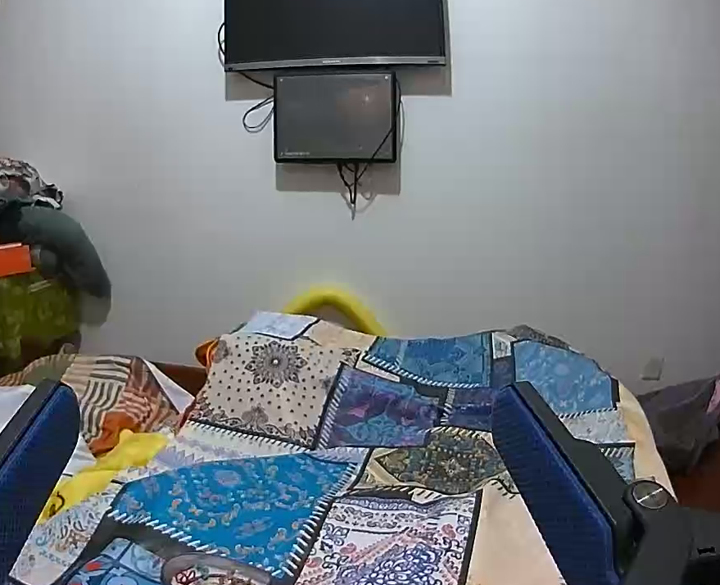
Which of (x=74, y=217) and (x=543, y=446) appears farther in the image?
(x=74, y=217)

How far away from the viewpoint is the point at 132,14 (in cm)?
156.4

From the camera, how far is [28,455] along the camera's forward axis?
8.7cm

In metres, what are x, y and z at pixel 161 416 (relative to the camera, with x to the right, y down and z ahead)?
(-0.471, 0.310, 1.140)

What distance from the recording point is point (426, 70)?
5.039 ft

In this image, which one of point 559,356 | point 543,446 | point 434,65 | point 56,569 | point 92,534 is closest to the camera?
point 543,446

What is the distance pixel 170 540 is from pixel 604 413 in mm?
719

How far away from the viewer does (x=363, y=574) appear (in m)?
0.399

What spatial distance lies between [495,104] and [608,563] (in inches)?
65.09

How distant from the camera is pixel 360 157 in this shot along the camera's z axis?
5.096ft

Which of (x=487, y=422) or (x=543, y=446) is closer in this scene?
(x=543, y=446)

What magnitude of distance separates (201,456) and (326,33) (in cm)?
131.4

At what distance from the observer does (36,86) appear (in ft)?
5.444

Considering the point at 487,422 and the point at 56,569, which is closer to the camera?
the point at 56,569

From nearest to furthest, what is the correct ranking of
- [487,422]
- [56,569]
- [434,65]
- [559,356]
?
[56,569], [487,422], [559,356], [434,65]

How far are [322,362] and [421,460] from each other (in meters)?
0.308

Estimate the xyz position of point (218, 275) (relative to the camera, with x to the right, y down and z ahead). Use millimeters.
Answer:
(-509, -58, 1775)

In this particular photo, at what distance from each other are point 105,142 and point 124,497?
160.3 cm

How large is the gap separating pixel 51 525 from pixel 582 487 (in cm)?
58.0

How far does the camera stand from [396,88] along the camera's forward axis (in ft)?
4.925

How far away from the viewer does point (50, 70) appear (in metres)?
1.639

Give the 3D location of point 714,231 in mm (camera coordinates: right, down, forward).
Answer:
(1348, -187, 1551)

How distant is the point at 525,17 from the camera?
145.5 centimetres
